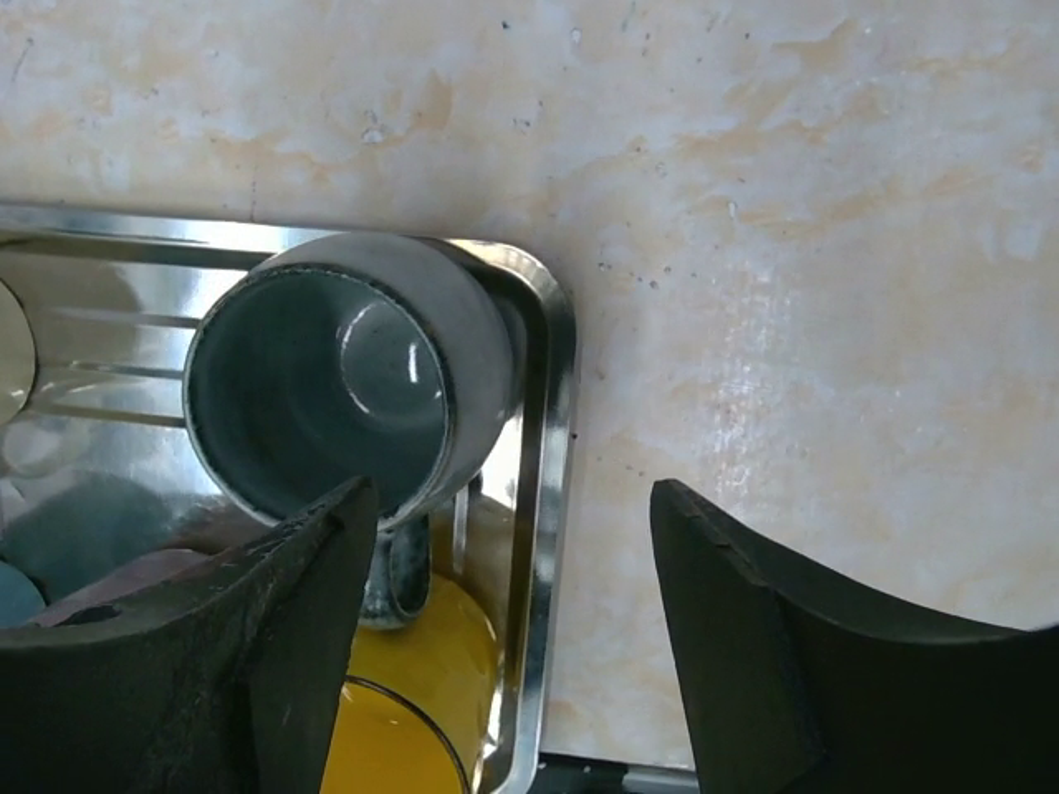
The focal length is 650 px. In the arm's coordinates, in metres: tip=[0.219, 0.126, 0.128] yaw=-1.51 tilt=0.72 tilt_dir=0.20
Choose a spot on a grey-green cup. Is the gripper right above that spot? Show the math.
Grey-green cup: pixel (341, 387)
Spot straight below the gripper: (549, 412)
Error right in the image ~ -0.085 m
Error up in the image ~ 0.006 m
Image right, in the arm's axes = (cos(yaw), sin(yaw)) = (cos(-1.51), sin(-1.51)) = (0.061, -0.998)
Image up, in the arm's axes = (-sin(yaw), cos(yaw)) = (0.998, 0.061)
Move = error right * image right + error up * image up = -0.085 * (0.061, -0.998) + 0.006 * (0.998, 0.061) = (0.001, 0.085) m
New position = tip + move = (0.219, 0.126) + (0.001, 0.085) = (0.220, 0.211) m
Length of the move = sqrt(0.001**2 + 0.085**2) = 0.085 m
Lined up (within 0.02 m)? 0.085 >= 0.02, so no
